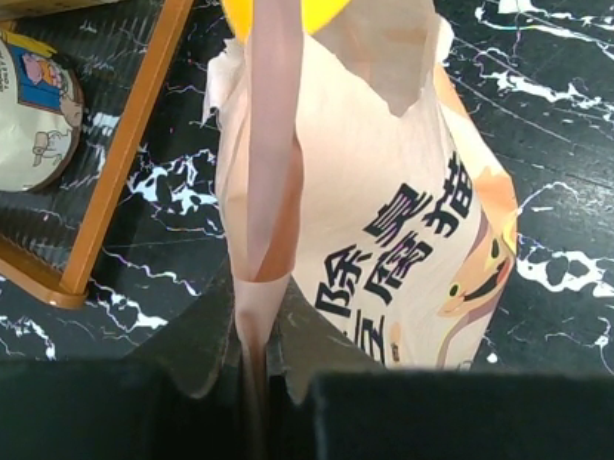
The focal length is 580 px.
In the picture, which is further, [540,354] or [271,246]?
[540,354]

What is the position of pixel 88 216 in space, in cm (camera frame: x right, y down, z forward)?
(-16.5, -1.0, 42.3)

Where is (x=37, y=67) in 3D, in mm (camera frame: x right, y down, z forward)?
(-191, -115, 388)

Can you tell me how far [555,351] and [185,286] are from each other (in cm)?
24.4

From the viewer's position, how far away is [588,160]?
0.334m

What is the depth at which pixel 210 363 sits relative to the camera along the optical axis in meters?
0.078

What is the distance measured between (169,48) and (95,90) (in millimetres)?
90

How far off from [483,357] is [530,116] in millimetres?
144

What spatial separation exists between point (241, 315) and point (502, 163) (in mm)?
285

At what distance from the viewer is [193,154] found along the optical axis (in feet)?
1.383

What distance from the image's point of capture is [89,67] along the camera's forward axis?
45.6 cm

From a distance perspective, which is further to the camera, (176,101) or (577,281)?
(176,101)

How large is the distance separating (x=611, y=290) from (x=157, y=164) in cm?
31.0

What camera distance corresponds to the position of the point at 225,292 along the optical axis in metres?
0.112

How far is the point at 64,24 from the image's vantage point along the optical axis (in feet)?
1.520

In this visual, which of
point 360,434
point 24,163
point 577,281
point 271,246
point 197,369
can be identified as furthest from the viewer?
point 24,163

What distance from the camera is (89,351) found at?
45.0cm

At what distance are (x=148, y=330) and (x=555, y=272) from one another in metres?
0.280

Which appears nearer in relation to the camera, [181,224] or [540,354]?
[540,354]

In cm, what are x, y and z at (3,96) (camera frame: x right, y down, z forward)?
(-19.6, -8.6, 35.3)

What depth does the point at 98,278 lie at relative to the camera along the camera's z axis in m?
0.448

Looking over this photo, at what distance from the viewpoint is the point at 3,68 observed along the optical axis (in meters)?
0.355

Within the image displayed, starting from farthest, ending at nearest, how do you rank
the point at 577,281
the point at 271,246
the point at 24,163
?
1. the point at 24,163
2. the point at 577,281
3. the point at 271,246
